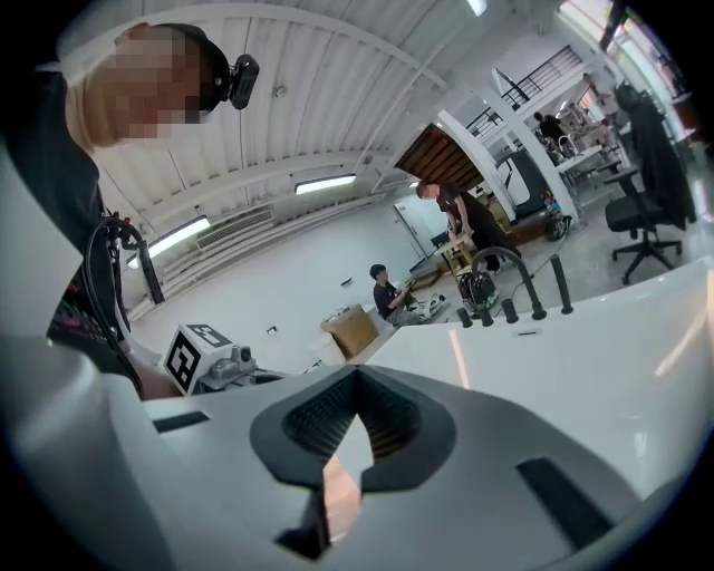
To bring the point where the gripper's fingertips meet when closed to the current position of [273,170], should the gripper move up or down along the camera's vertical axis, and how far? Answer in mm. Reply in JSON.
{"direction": "up", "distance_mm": 1327}

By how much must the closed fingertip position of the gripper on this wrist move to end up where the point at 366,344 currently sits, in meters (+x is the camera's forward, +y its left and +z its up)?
(2.267, -0.144, -0.846)

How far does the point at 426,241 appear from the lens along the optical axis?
4638 mm

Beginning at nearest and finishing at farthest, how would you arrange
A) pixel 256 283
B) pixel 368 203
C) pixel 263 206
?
pixel 263 206
pixel 256 283
pixel 368 203

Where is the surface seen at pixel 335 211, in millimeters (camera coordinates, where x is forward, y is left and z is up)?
(3237, 436, 1421)

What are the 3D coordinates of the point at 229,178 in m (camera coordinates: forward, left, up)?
(1.363, 1.336, 1.081)

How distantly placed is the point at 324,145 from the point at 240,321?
2.867 meters

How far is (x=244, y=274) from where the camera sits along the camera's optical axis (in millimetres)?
2564

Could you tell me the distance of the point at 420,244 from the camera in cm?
450.3

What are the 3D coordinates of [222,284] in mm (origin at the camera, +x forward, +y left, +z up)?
(2359, 2203, -46)

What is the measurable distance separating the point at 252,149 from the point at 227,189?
48.7 centimetres

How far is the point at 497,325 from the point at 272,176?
2327 millimetres

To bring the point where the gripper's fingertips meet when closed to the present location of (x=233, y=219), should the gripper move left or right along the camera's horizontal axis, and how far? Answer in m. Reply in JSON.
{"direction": "left", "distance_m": 1.675}

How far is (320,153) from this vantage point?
77.23 inches

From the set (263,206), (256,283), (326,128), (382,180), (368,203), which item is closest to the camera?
(326,128)

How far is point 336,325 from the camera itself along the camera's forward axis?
7.472ft

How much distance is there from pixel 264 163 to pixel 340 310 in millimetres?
2320

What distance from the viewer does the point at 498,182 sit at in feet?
6.688

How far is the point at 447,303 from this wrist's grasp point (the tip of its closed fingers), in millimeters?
2256

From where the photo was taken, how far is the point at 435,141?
2.517 meters

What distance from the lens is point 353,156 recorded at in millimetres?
2224

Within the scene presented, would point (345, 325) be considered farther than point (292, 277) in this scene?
No

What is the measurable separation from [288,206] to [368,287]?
2.172 metres

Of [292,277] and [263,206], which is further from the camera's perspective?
[292,277]

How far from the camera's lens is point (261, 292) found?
2616mm

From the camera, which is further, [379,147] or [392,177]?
[392,177]

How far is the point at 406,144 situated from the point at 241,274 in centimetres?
359.1
